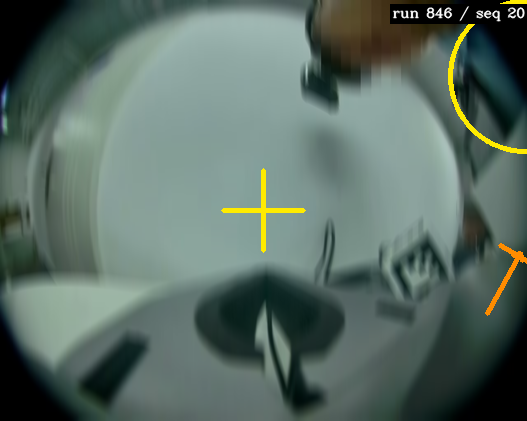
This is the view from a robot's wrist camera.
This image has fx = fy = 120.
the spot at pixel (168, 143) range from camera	0.202m.
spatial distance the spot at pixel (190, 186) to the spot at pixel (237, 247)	0.151m.
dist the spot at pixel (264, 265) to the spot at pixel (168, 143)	0.326m.
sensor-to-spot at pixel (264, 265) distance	0.247m.
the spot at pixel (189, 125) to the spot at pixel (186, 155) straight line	0.067m.
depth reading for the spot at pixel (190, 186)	0.216m.
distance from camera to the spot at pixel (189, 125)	0.205m.
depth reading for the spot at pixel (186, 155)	0.210m.
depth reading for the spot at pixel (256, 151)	0.227m.
